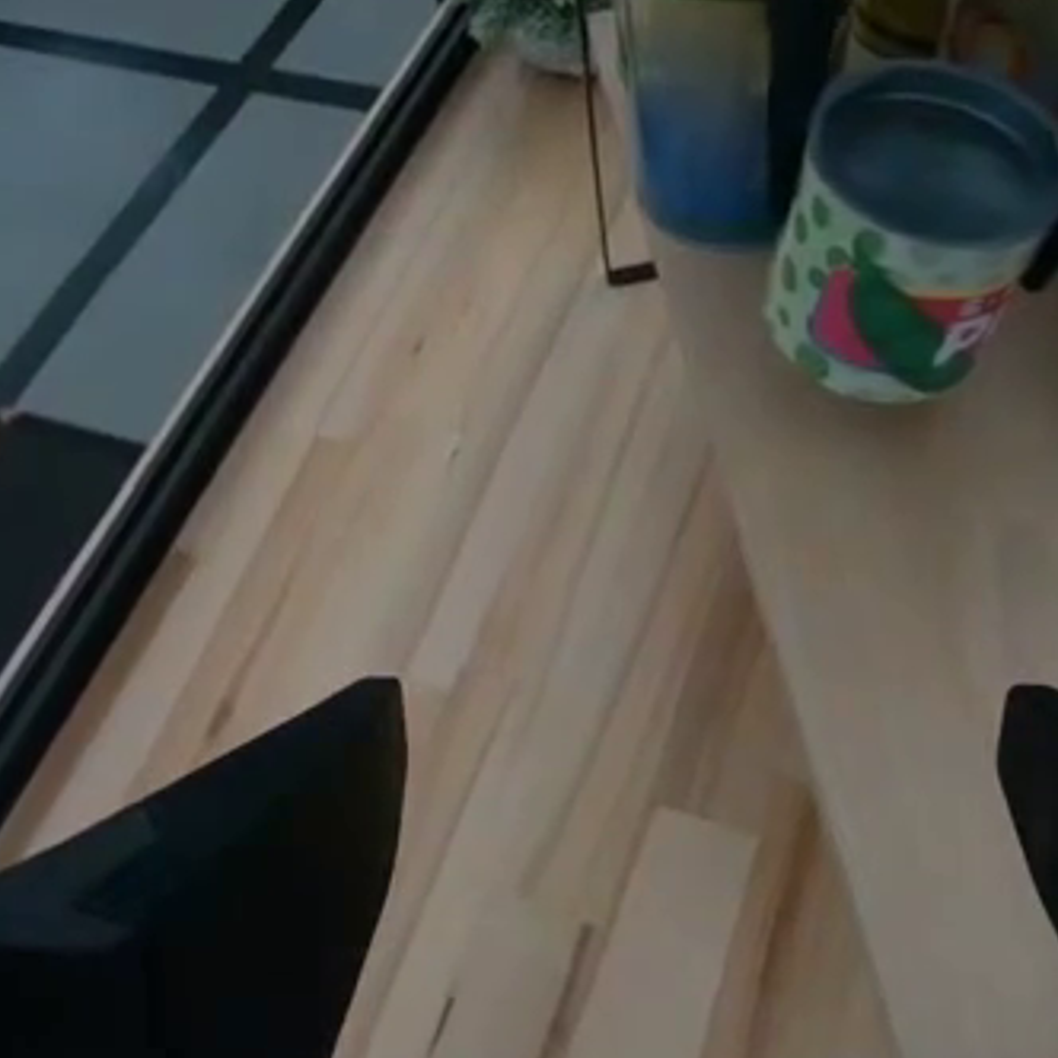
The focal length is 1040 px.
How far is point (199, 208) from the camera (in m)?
1.934
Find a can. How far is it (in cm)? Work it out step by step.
Pixel: (932, 195)
Edges: (873, 400), (964, 72)
Apparent size = √((964 − 873)² + (400 − 72)²) = 340 px
Physical size ≈ 8.3 cm
Distance = focal length × physical size / apparent size = 1040 × 8.3 / 340 = 25.4 cm
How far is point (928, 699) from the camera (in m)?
0.263
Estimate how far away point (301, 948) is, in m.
0.080
